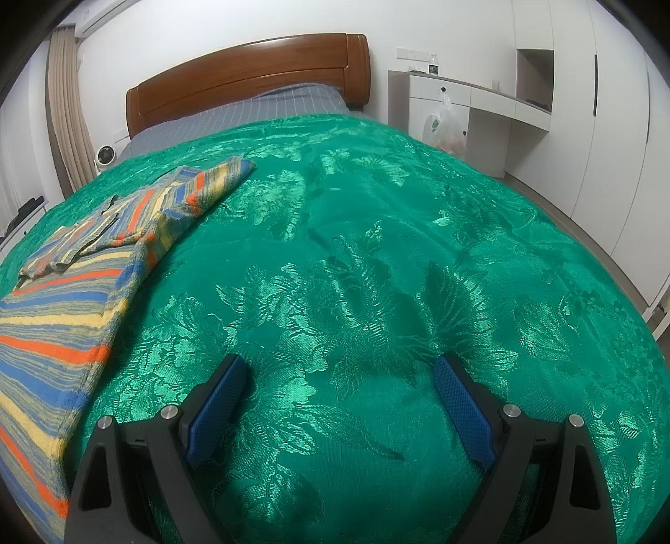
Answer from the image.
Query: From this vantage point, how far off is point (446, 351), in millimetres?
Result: 101 millimetres
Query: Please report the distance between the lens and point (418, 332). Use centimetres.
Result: 10.8 centimetres
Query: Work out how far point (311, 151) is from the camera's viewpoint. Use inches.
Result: 12.7 inches
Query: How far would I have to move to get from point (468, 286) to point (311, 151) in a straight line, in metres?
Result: 0.298 metres
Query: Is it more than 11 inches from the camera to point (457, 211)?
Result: No
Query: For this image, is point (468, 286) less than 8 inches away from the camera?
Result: Yes
